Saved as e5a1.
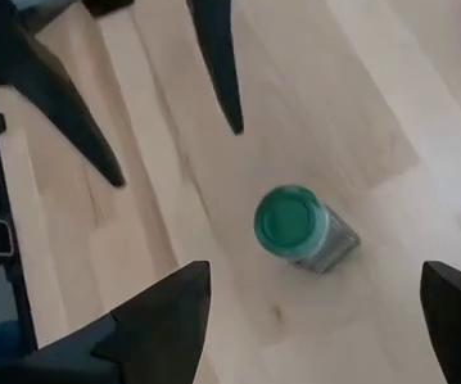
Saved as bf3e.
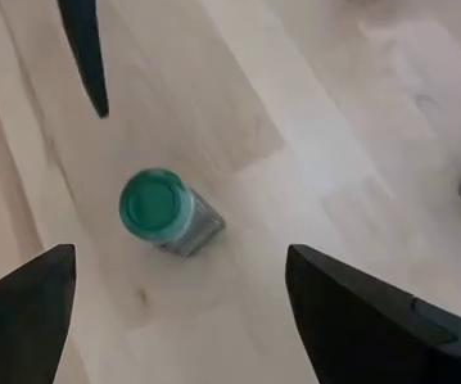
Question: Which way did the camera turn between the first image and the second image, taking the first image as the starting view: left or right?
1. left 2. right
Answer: 2

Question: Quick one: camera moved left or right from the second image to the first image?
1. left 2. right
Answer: 1

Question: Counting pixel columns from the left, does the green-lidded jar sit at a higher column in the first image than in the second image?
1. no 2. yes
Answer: 2

